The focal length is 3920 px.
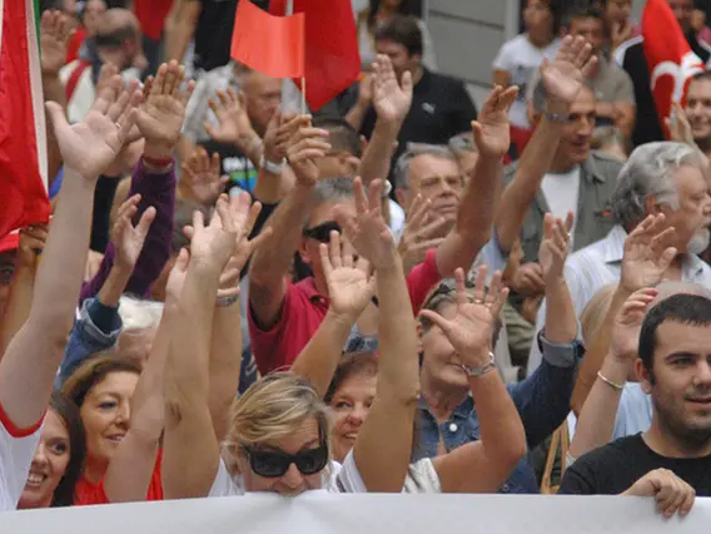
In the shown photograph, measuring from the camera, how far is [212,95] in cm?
2021

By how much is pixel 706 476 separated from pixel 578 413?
260 cm

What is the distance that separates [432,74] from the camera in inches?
822

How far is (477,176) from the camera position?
44.8 ft

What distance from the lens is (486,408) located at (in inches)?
397

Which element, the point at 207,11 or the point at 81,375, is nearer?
the point at 81,375

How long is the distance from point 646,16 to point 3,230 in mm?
10417

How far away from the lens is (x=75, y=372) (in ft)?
37.7

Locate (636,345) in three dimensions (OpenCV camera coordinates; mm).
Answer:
(789, 220, 10988)

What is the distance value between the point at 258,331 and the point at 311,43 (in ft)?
11.5

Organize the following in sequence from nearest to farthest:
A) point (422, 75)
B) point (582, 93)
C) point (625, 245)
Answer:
1. point (625, 245)
2. point (582, 93)
3. point (422, 75)

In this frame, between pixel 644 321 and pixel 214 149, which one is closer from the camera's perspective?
pixel 644 321

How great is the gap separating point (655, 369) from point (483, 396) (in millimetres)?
447

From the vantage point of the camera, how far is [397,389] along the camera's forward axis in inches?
384

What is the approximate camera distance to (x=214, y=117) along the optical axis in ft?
60.3

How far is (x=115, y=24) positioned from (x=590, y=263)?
7.88 m

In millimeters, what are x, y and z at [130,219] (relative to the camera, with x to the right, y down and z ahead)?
(-707, -148, 12333)

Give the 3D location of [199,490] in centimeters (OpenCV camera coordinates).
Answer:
(-37, 53, 936)

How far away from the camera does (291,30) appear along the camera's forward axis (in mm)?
15259

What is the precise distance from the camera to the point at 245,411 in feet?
30.5

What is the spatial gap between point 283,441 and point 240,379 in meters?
4.23

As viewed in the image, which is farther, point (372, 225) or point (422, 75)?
point (422, 75)

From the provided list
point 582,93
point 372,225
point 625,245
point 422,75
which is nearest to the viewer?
point 372,225
